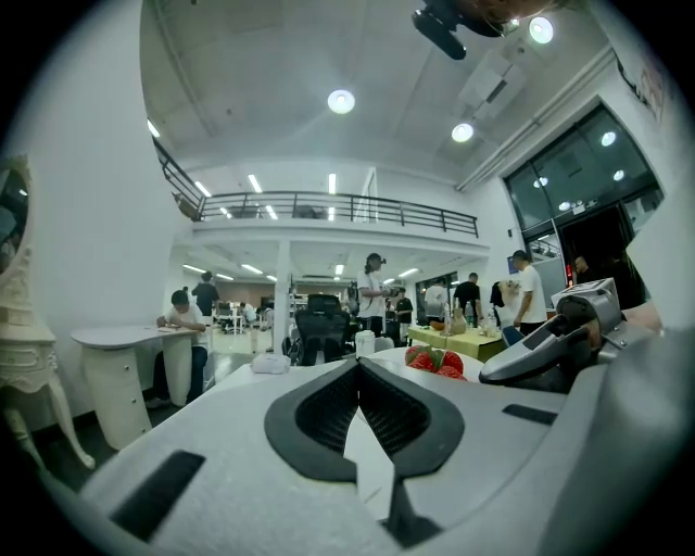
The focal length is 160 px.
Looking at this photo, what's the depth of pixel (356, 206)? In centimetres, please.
413.6 cm.

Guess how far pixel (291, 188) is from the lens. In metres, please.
5.926 m.

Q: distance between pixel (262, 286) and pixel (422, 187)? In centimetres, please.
695.4 cm.

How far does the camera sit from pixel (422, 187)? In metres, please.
4.485 m.

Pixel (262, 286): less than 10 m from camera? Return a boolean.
True

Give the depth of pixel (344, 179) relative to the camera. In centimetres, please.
561.6 cm.

